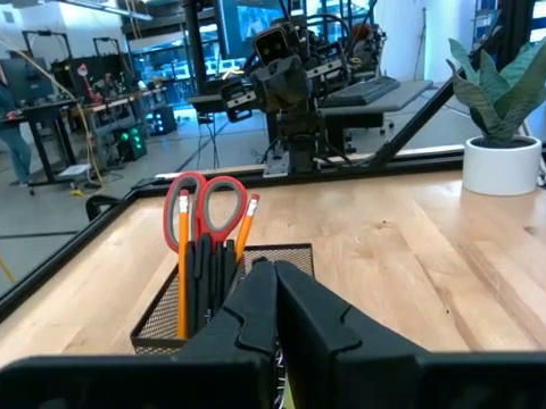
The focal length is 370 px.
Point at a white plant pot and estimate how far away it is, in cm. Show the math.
Position in the image: (499, 169)
Edge pixels: (502, 149), (502, 195)
Size in the image = 195 − 149 = 46 px
Real size ≈ 7.2 cm
Distance from the camera = focal length × real size / size in the image = 370 × 7.2 / 46 = 57.9 cm
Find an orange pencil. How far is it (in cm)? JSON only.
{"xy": [245, 231], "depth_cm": 29.8}
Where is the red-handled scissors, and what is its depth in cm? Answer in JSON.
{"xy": [189, 180], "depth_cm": 31.7}
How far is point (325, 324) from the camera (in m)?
0.067
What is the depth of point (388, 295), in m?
0.384
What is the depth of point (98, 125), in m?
4.393
